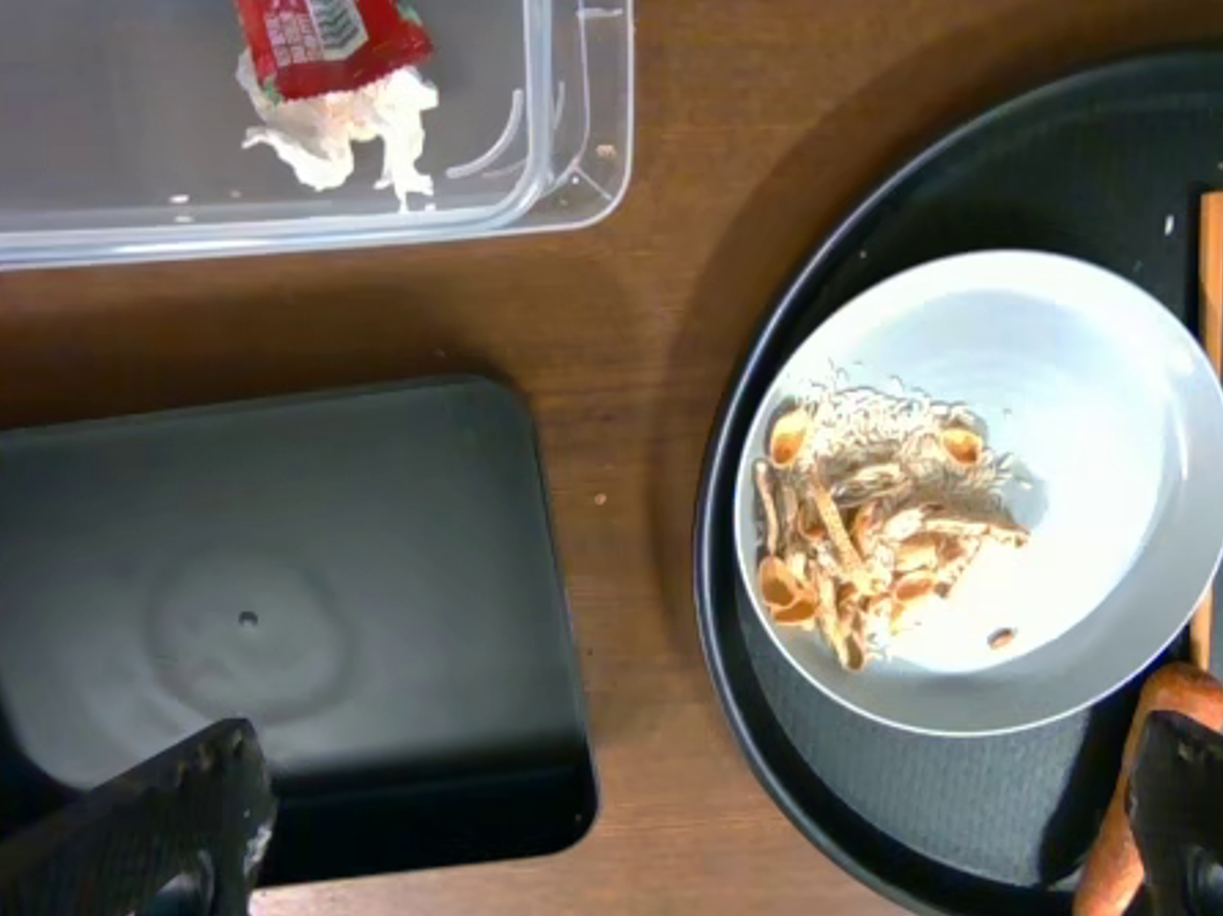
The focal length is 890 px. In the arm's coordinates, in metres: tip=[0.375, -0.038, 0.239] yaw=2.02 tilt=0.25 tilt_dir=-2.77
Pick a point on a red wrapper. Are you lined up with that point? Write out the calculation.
Red wrapper: pixel (330, 26)
Where the gripper would land: (692, 402)
Offset right in the image ≈ -0.110 m
Offset up in the image ≈ 0.121 m
Image right, in the arm's axes = (cos(yaw), sin(yaw)) = (cos(2.02), sin(2.02)) = (-0.434, 0.901)
Image up, in the arm's axes = (-sin(yaw), cos(yaw)) = (-0.901, -0.434)
Move = offset right × image right + offset up × image up = -0.110 × (-0.434, 0.901) + 0.121 × (-0.901, -0.434) = (-0.061, -0.152) m
Target = tip + move = (0.375, -0.038) + (-0.061, -0.152) = (0.314, -0.190) m
Distance to move = √((-0.061)² + (-0.152)²) = 0.164 m
Lined up (within 0.02 m)? 0.164 ≥ 0.02, so no
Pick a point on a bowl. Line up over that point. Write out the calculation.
Bowl: pixel (1018, 335)
Where the gripper would land: (692, 402)
Offset right in the image ≈ 0.119 m
Offset up in the image ≈ 0.027 m
Image right, in the arm's axes = (cos(yaw), sin(yaw)) = (cos(2.02), sin(2.02)) = (-0.434, 0.901)
Image up, in the arm's axes = (-sin(yaw), cos(yaw)) = (-0.901, -0.434)
Move = offset right × image right + offset up × image up = 0.119 × (-0.434, 0.901) + 0.027 × (-0.901, -0.434) = (-0.076, 0.096) m
Target = tip + move = (0.375, -0.038) + (-0.076, 0.096) = (0.299, 0.058) m
Distance to move = √((-0.076)² + 0.096²) = 0.122 m
Lined up before moving (within 0.02 m)? 0.122 ≥ 0.02, so no
